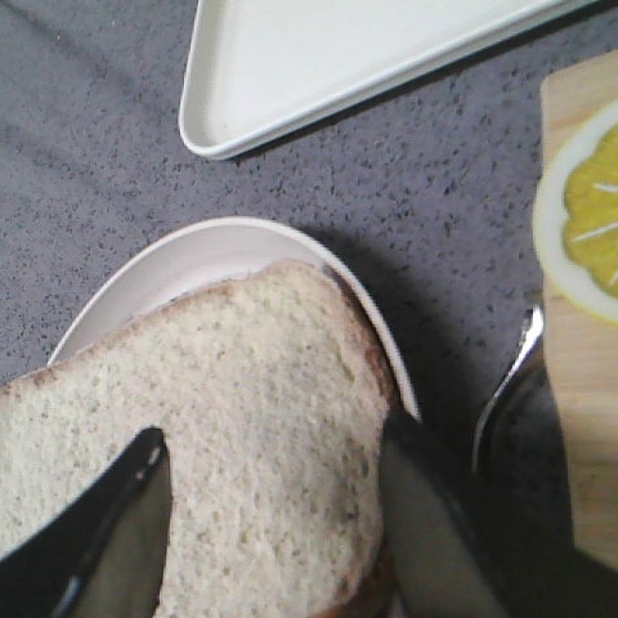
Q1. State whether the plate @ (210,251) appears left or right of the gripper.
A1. Left.

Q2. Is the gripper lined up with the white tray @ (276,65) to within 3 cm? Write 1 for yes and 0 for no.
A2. 0

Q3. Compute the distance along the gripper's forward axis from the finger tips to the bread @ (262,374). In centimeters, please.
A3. 5 cm.

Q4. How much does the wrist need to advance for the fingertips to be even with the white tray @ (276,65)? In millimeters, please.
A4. 196 mm.

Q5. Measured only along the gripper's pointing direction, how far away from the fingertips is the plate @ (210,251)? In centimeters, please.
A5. 12 cm.

